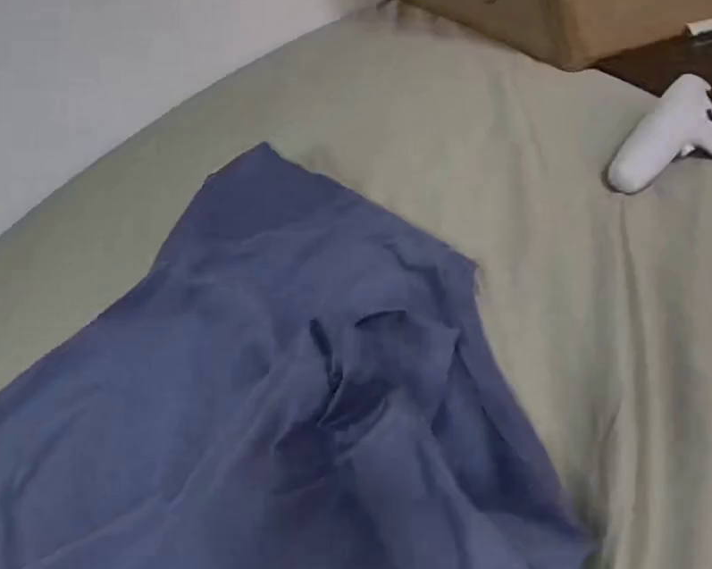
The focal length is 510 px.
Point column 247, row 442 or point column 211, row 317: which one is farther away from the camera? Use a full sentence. Of point column 247, row 442 and point column 211, row 317, the one sitting further away is point column 211, row 317.
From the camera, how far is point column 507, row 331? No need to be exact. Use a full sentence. From where the picture was taken, point column 507, row 331 is about 282 millimeters away.
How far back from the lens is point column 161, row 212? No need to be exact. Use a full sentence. The distance between the lens and point column 161, row 212 is 590 millimeters.
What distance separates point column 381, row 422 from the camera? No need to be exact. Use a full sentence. Along the camera's viewing axis, point column 381, row 422 is 253 millimeters out.
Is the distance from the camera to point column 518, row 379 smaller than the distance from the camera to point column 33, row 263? Yep
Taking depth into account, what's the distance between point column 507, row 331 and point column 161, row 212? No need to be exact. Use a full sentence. The 3D distance between point column 507, row 331 and point column 161, row 212 comes to 460 millimeters.
